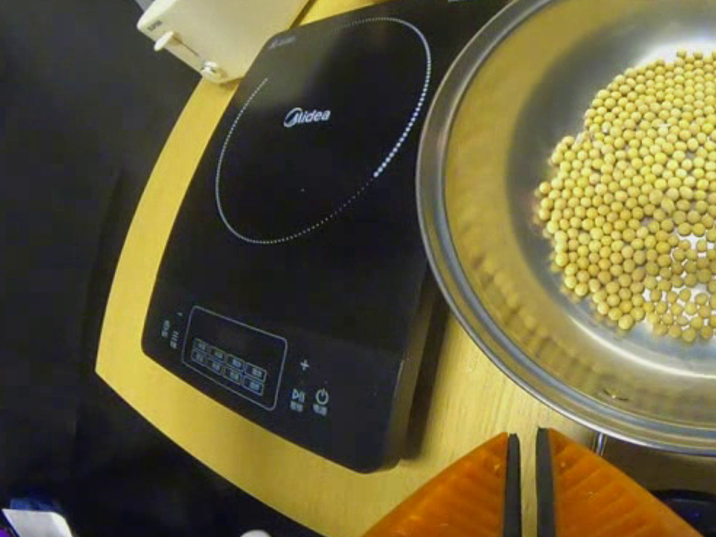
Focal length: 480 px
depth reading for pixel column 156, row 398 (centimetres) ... 42.6
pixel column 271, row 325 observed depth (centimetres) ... 26.7
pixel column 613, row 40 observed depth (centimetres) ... 20.1
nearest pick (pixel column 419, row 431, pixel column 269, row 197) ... pixel column 419, row 431
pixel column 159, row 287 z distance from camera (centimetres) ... 37.0
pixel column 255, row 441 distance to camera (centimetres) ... 31.9
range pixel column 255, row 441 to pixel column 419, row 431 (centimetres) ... 14.3
